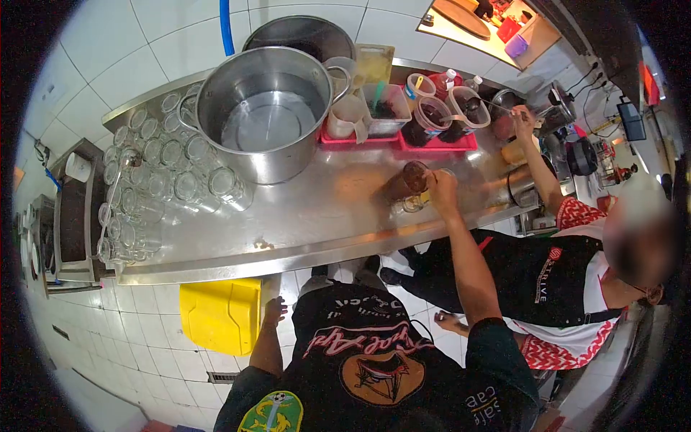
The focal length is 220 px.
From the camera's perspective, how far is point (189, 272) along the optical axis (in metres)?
0.509

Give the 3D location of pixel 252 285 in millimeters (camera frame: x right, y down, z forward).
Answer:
(-412, 318, 828)

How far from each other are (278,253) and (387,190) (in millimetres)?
458

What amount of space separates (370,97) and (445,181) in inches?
14.78

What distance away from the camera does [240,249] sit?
0.572 m

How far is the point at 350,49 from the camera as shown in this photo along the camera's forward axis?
1.580 feet

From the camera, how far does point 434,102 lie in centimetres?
64.7

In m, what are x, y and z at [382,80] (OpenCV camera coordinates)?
(0.104, -0.429, 0.638)

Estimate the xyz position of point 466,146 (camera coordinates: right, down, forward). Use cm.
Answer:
(47.6, -26.3, 79.7)

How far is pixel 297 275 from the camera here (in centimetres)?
135.5

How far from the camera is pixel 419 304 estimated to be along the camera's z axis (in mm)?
1463

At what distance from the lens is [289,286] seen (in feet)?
4.396

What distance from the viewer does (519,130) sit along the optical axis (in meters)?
0.505

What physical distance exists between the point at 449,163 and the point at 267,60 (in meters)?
0.733

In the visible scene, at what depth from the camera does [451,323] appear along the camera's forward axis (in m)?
0.725

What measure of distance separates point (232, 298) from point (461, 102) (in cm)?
114.4
